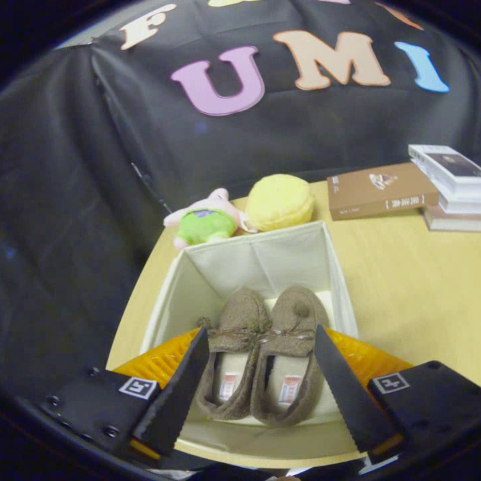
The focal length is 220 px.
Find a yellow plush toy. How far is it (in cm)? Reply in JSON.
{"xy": [281, 201], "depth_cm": 44.8}
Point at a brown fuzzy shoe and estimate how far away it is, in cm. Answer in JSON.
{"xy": [287, 378], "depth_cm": 22.7}
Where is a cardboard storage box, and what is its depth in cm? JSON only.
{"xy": [269, 261], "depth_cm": 29.2}
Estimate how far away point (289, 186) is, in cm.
47.2
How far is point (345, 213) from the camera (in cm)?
46.8
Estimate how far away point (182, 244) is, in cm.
51.0
